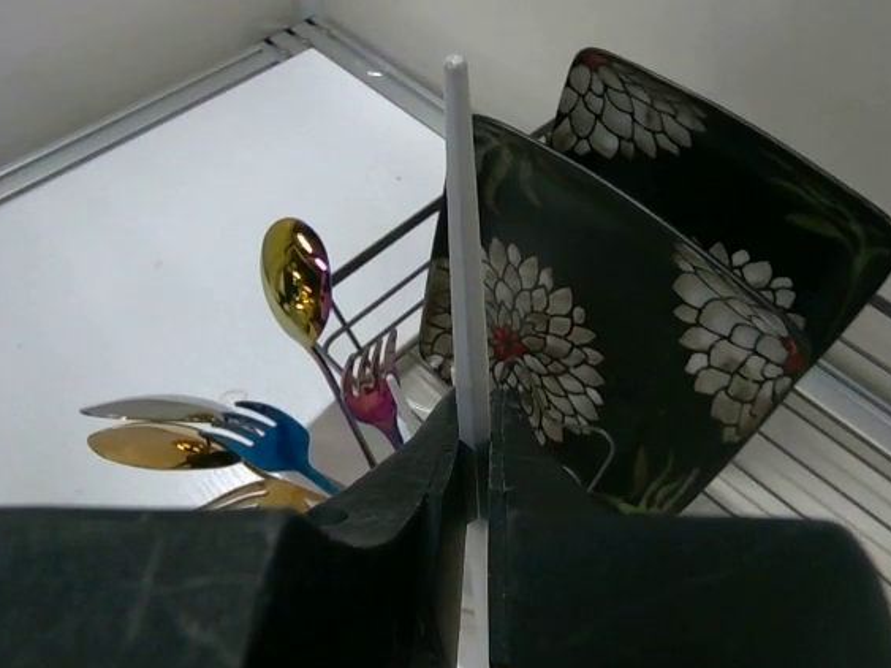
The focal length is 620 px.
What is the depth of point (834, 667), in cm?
2.9
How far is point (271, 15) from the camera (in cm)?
73.6
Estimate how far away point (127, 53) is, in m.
0.64
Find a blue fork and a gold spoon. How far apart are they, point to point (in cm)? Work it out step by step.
Blue fork: at (276, 447), depth ≈ 24.4 cm
Gold spoon: at (138, 445), depth ≈ 21.2 cm
Gap across the image ≈ 3.6 cm
Depth gap = 24.4 - 21.2 = 3.2 cm
Total distance = sqrt(gap across the image^2 + depth gap^2) = sqrt(3.6^2 + 3.2^2) = 4.8 cm
